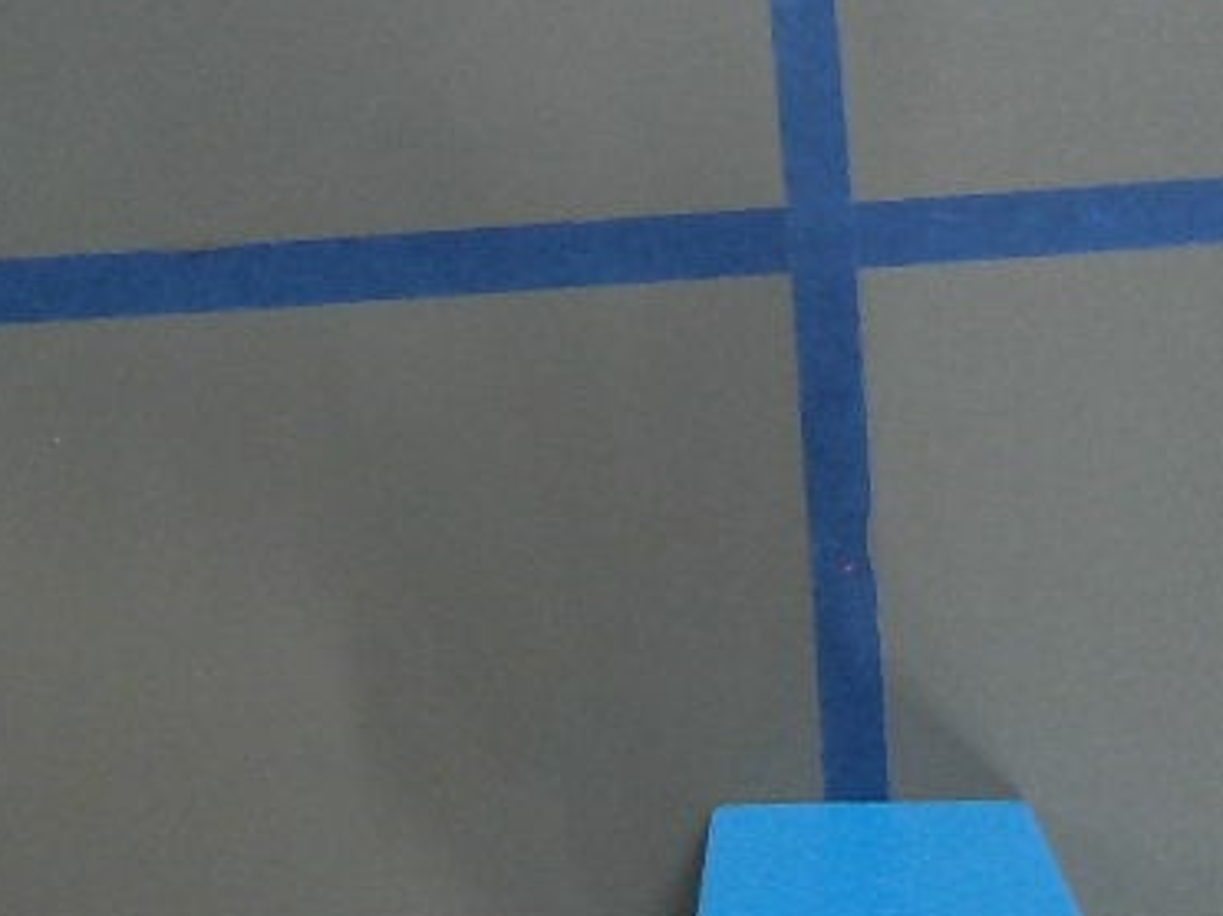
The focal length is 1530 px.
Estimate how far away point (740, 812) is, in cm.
23.0
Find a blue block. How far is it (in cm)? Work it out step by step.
Pixel: (776, 897)
Edge pixels: (704, 885), (1070, 891)
Apparent span = √((1070 - 704)² + (891 - 885)²) = 366 px
True span ≈ 4.8 cm
Distance = focal length × true span / apparent span = 1530 × 4.8 / 366 = 20.1 cm
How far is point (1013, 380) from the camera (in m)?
0.229
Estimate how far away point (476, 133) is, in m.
0.229
